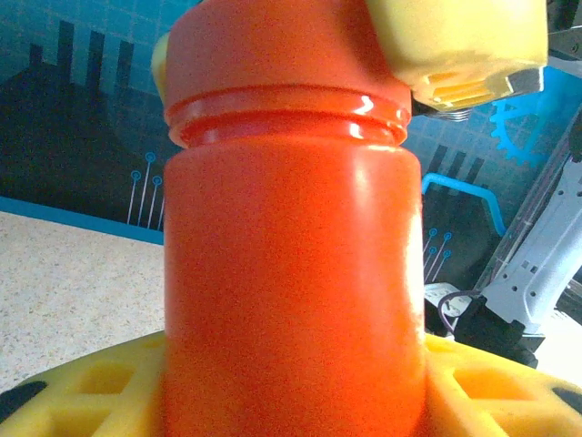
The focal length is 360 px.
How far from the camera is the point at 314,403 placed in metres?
0.055

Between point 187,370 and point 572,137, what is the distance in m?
0.476

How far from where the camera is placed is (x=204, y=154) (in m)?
0.059

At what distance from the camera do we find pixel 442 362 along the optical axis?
2.73 inches

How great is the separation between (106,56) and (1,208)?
12.23 inches

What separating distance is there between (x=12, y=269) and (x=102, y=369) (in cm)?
49.7

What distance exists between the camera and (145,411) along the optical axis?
55 millimetres

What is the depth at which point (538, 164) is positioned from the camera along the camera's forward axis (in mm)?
709

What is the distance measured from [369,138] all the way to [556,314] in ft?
3.573

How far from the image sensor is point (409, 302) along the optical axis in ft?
0.207

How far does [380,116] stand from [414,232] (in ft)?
0.072

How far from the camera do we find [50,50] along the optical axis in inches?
20.93

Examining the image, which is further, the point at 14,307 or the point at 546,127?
the point at 546,127

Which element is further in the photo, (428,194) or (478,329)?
(428,194)

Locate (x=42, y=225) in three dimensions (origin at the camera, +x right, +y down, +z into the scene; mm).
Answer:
(-393, 12, 554)

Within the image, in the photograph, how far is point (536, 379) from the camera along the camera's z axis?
0.063 m

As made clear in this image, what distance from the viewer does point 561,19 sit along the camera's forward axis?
19.1 centimetres

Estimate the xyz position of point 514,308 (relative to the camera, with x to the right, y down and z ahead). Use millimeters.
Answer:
(255, 103, 400)

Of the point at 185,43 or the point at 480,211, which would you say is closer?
the point at 185,43

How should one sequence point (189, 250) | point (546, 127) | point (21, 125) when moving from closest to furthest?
point (189, 250) → point (21, 125) → point (546, 127)

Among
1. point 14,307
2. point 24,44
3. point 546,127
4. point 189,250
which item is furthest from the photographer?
point 546,127

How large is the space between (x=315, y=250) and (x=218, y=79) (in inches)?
1.27

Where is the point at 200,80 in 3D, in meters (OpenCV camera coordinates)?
(-0.015, -0.023, 0.060)
